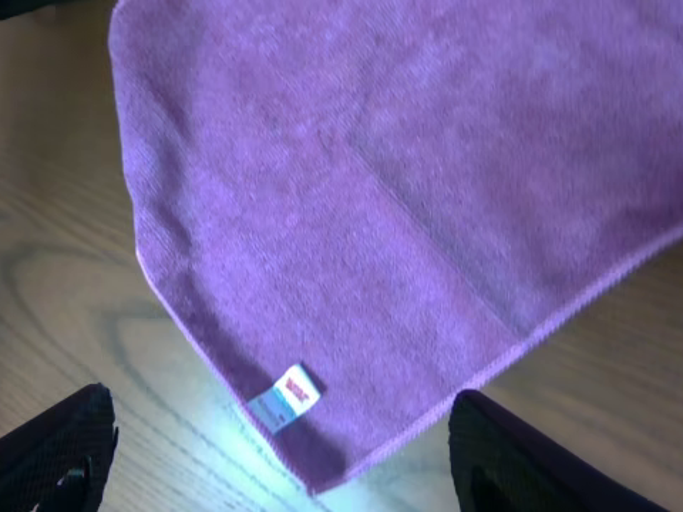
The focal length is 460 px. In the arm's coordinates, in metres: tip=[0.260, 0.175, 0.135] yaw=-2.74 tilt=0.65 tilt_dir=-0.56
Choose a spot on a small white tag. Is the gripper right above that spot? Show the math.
Small white tag: at (281, 404)
Going straight down, the gripper lands at: (398, 350)
Gap right in the image: about -0.063 m
Gap up in the image: about -0.032 m
Image right, in the arm's axes = (cos(yaw), sin(yaw)) = (cos(-2.74), sin(-2.74)) = (-0.920, -0.391)
Image up, in the arm's axes = (-sin(yaw), cos(yaw)) = (0.391, -0.920)
Move = gap right * image right + gap up * image up = -0.063 * (-0.920, -0.391) + (-0.032) * (0.391, -0.920) = (0.045, 0.054) m
Target = tip + move = (0.260, 0.175) + (0.045, 0.054) = (0.305, 0.229) m
Length of the move = sqrt(0.045^2 + 0.054^2) = 0.070 m
Lined up (within 0.02 m)? 0.070 >= 0.02, so no
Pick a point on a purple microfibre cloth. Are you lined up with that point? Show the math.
Purple microfibre cloth: at (417, 164)
Going straight down, the gripper lands at: (398, 350)
Gap right in the image: about 0.011 m
Gap up in the image: about 0.092 m
Image right, in the arm's axes = (cos(yaw), sin(yaw)) = (cos(-2.74), sin(-2.74)) = (-0.920, -0.391)
Image up, in the arm's axes = (-sin(yaw), cos(yaw)) = (0.391, -0.920)
Move = gap right * image right + gap up * image up = 0.011 * (-0.920, -0.391) + 0.092 * (0.391, -0.920) = (0.026, -0.089) m
Target = tip + move = (0.260, 0.175) + (0.026, -0.089) = (0.286, 0.086) m
Length of the move = sqrt(0.026^2 + (-0.089)^2) = 0.093 m
Lined up (within 0.02 m)? 0.093 >= 0.02, so no
